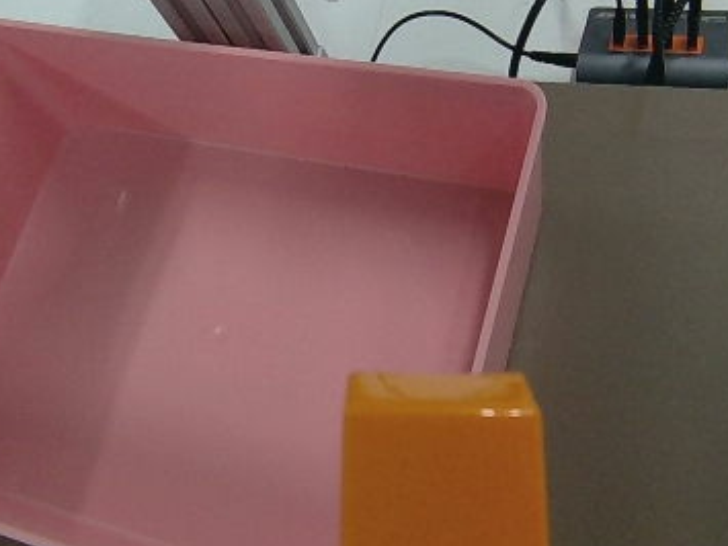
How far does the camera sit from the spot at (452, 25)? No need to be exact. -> 68 cm or so.
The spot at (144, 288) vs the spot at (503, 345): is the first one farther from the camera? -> Yes
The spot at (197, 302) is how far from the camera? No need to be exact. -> Looks like 53 cm.
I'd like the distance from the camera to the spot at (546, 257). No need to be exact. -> About 49 cm.
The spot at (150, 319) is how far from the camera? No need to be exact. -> About 53 cm from the camera.
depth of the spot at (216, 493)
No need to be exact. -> Close to 49 cm.
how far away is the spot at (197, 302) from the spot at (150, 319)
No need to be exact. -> approx 3 cm
